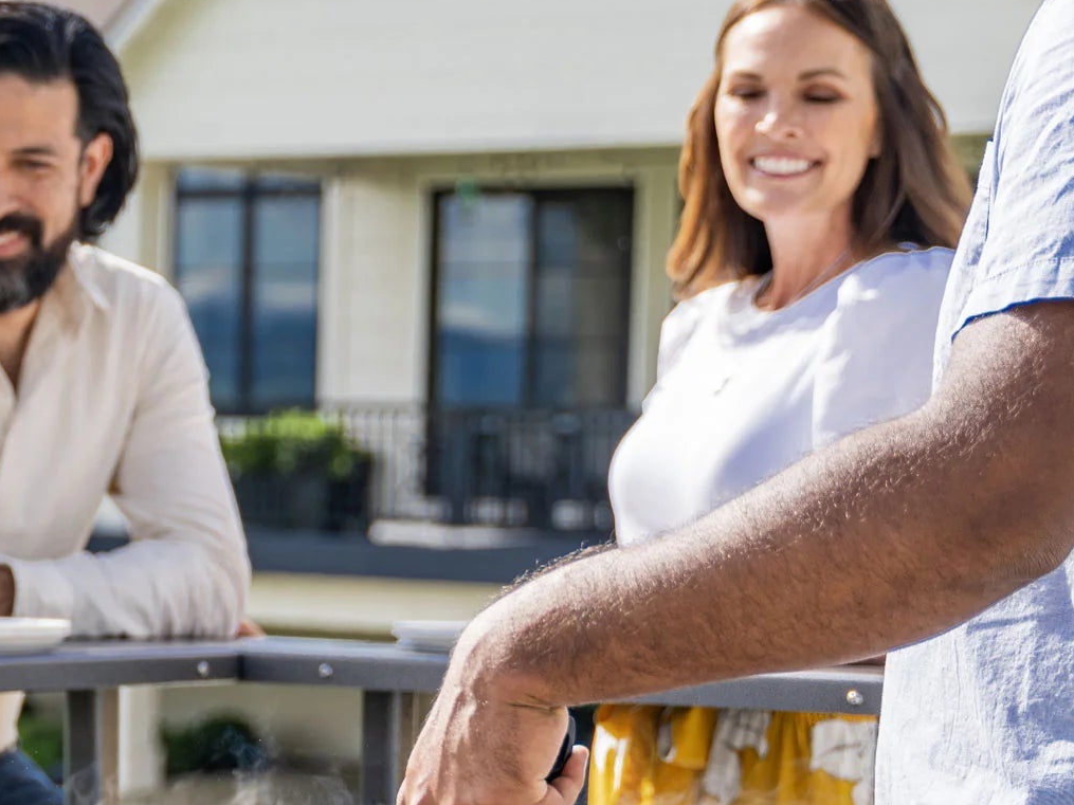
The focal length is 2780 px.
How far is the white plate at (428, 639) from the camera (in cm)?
357.6
